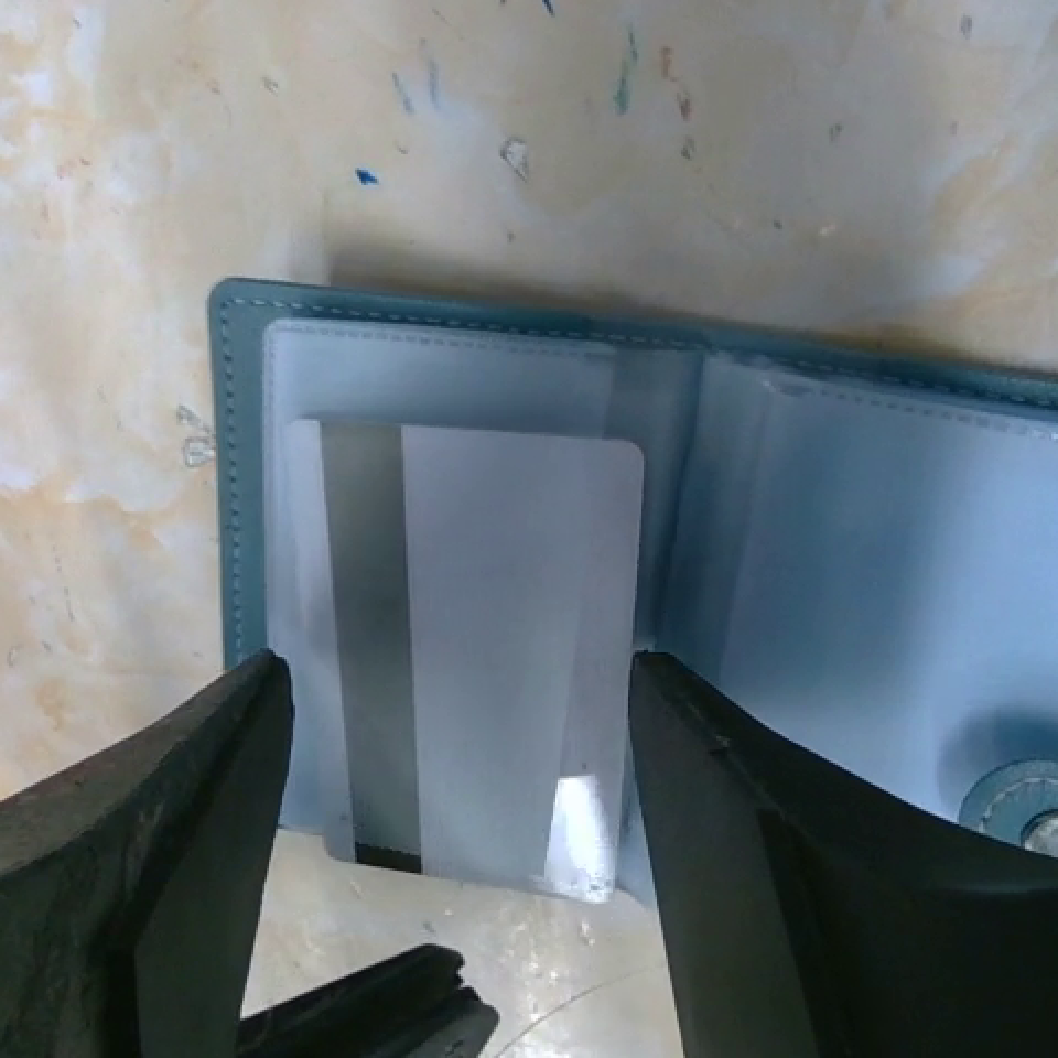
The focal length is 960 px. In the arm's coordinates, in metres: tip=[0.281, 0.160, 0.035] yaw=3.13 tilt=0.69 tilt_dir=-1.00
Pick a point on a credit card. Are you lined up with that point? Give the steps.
Credit card: pixel (481, 664)
Going straight down, the gripper lands at: (471, 660)
Gap right in the image ≈ 0.001 m
Gap up in the image ≈ -0.001 m
Image right, in the arm's axes = (cos(yaw), sin(yaw)) = (cos(3.13), sin(3.13)) = (-1.000, 0.012)
Image up, in the arm's axes = (-sin(yaw), cos(yaw)) = (-0.012, -1.000)
Move = gap right × image right + gap up × image up = 0.001 × (-1.000, 0.012) + (-0.001) × (-0.012, -1.000) = (-0.001, 0.001) m
New position = tip + move = (0.281, 0.160) + (-0.001, 0.001) = (0.280, 0.161) m
Distance to move = √((-0.001)² + 0.001²) = 0.001 m
Lined up (within 0.02 m)? 0.001 < 0.02, so yes
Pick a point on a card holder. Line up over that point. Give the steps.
Card holder: pixel (790, 552)
Going straight down, the gripper lands at: (471, 660)
Gap right in the image ≈ 0.045 m
Gap up in the image ≈ 0.021 m
Image right, in the arm's axes = (cos(yaw), sin(yaw)) = (cos(3.13), sin(3.13)) = (-1.000, 0.012)
Image up, in the arm's axes = (-sin(yaw), cos(yaw)) = (-0.012, -1.000)
Move = gap right × image right + gap up × image up = 0.045 × (-1.000, 0.012) + 0.021 × (-0.012, -1.000) = (-0.045, -0.020) m
New position = tip + move = (0.281, 0.160) + (-0.045, -0.020) = (0.236, 0.140) m
Distance to move = √((-0.045)² + (-0.020)²) = 0.049 m
Lined up already (within 0.02 m)? 0.049 ≥ 0.02, so no
